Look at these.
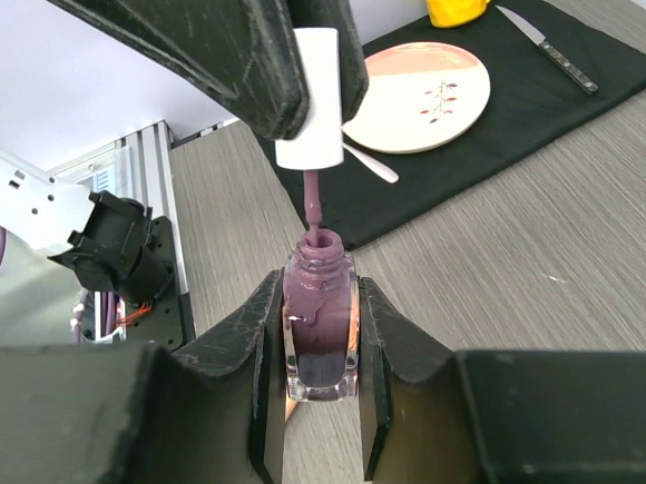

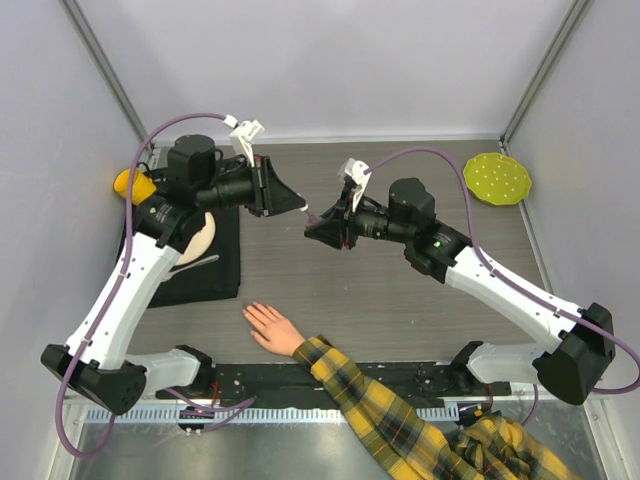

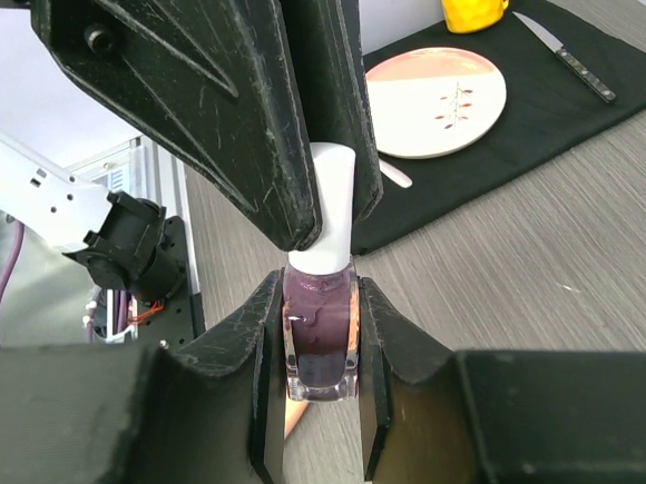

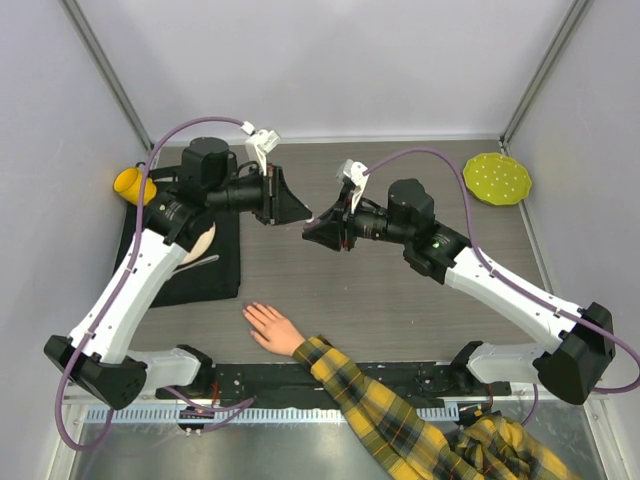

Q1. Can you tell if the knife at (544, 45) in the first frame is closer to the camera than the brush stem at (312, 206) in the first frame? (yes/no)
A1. No.

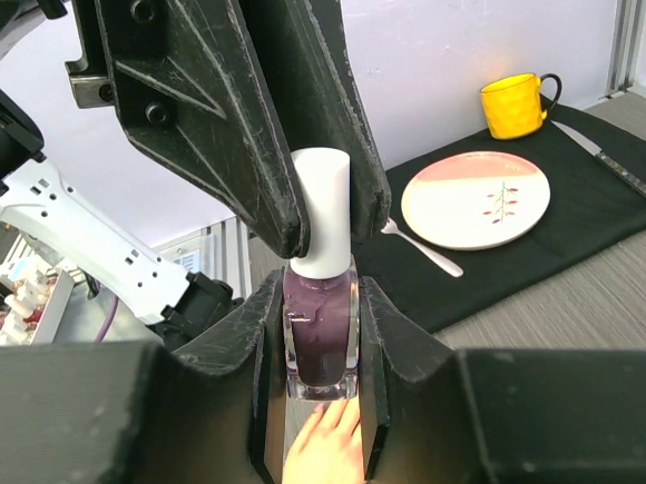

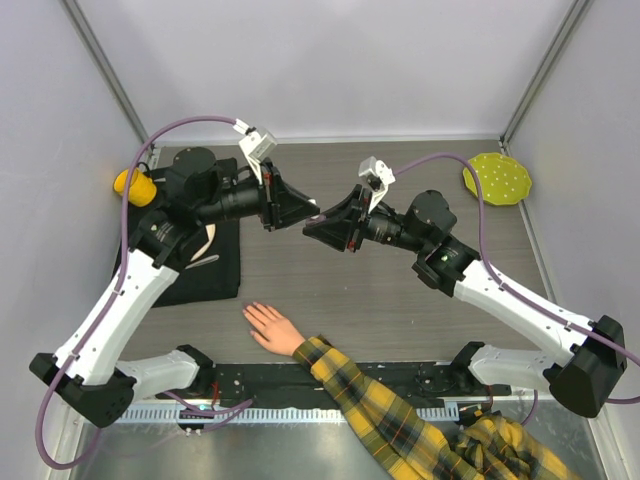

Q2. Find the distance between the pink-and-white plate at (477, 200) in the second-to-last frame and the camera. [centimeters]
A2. 62.9 centimetres.

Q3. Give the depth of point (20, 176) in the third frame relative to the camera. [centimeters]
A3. 37.7 centimetres.

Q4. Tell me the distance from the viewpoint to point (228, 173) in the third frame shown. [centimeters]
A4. 10.6 centimetres.

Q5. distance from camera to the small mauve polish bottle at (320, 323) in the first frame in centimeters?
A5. 11.4 centimetres.

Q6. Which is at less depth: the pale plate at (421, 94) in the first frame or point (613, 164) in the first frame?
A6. Point (613, 164) in the first frame.

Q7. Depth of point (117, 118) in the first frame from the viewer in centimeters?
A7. 69.9 centimetres.

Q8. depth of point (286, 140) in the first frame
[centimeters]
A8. 10.0 centimetres.

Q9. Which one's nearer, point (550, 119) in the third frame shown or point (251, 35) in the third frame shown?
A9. Point (251, 35) in the third frame shown.

